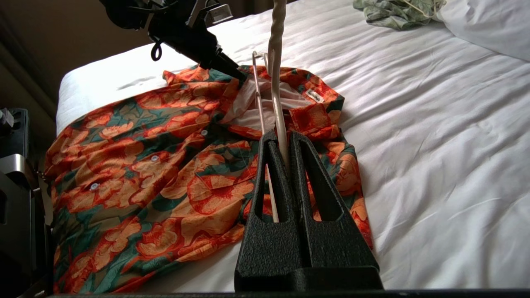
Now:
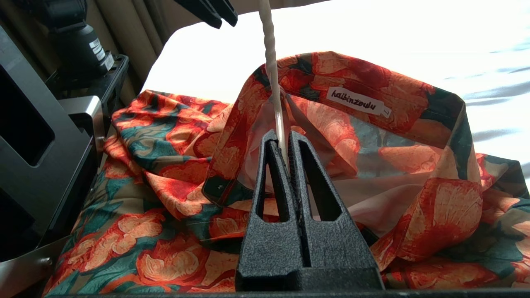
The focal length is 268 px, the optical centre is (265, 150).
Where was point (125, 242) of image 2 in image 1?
[119, 243]
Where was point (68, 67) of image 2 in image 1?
out of view
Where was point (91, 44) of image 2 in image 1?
out of view
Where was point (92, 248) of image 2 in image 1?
[91, 260]
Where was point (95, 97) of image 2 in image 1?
[17, 155]
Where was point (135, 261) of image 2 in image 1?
[135, 249]
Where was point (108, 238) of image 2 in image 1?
[102, 249]
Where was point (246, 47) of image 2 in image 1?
[149, 82]
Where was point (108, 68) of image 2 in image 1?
[11, 124]
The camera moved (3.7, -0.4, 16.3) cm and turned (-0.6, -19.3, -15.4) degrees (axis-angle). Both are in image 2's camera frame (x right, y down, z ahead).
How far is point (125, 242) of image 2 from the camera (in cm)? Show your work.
In image 1: (119, 243)
Lens distortion: small
With the camera's turn undone = (119, 243) rotated by (0.6, 19.3, 15.4) degrees = (205, 203)
Disparity in x = 205 - 125 = 80 px
Pixels from centre = 205 - 265 = -60 px
Depth = (focal length * move right - pixels from centre * move ahead) / disparity = (268 * 3.7 - (-60) * 16.3) / 80 = (991.6 - (-978)) / 80 = 1969.6 / 80 = 24.6 cm
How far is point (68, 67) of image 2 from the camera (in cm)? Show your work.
In image 1: out of view, so can't triangulate
Estimated depth ≈ 57.1 cm
